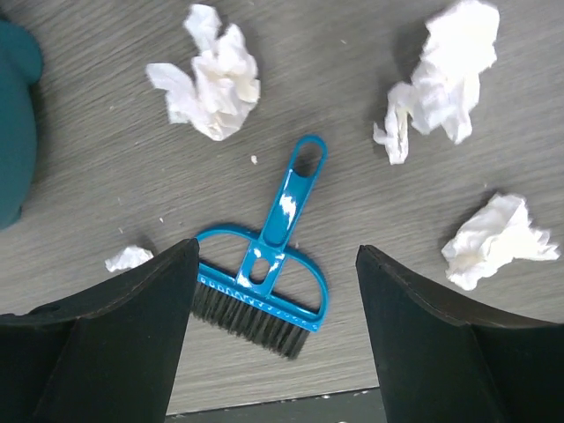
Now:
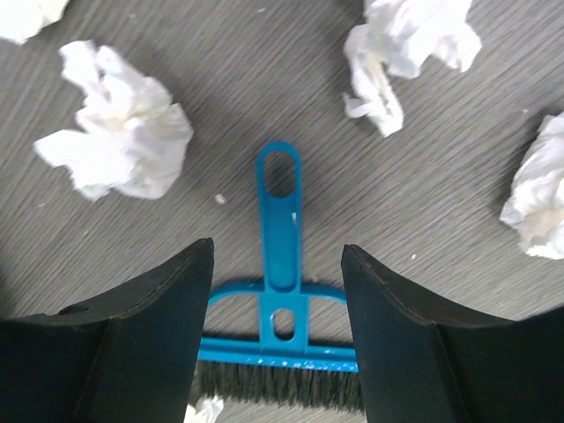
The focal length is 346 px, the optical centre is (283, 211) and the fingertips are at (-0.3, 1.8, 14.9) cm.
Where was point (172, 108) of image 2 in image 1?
[254, 82]
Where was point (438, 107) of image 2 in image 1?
[432, 159]
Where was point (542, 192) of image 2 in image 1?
[473, 242]
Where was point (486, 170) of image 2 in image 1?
[446, 215]
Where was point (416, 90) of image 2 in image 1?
[422, 142]
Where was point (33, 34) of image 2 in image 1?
out of view
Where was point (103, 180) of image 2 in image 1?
[189, 112]
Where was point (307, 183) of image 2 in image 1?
[322, 173]
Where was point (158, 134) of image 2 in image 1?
[239, 97]
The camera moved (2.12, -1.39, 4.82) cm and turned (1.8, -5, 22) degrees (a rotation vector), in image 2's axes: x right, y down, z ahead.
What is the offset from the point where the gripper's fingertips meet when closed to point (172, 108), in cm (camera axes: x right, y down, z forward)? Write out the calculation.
Same point in image 1: (254, 82)
Lens distortion: small
With the camera's turn undone = (254, 82) rotated by (-1.8, 5, -22) degrees = (240, 109)
Shift in x = 240 - 172 = 68 px
Pixels from centre = 240 - 283 = -43 px
Depth = (focal length · move right - pixels from centre · move ahead) / shift = (346 · 2.12 - (-43) · 4.82) / 68 = (733.52 - (-207.26)) / 68 = 940.78 / 68 = 13.8 cm
Right of the camera = (x - centre x) · depth / focal length = (172 - 283) · 13.8 / 346 = -4.4 cm
Down from the camera = (y - centre y) · depth / focal length = (108 - 211) · 13.8 / 346 = -4.1 cm
From the fingertips = (right, down, depth) - fingertips = (-4.4, -4.1, 13.8) - (-0.3, 1.8, 14.9) = (-4.1, -5.9, -1.1) cm
Between the fingers? no
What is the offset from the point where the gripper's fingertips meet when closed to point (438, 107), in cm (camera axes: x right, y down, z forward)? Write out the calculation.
Same point in image 1: (432, 159)
Lens distortion: small
With the camera's turn undone = (432, 159) rotated by (-1.8, 5, -22) degrees = (438, 109)
Shift in y = 109 - 107 = 2 px, too small to triangulate
Estimated depth ≈ 13.9 cm
Right of the camera = (x - centre x) · depth / focal length = (438 - 283) · 13.9 / 346 = 6.2 cm
Down from the camera = (y - centre y) · depth / focal length = (107 - 211) · 13.9 / 346 = -4.2 cm
From the fingertips = (right, down, depth) - fingertips = (6.2, -4.2, 13.9) - (-0.3, 1.8, 14.9) = (6.5, -6.0, -1.0) cm
Between the fingers? no
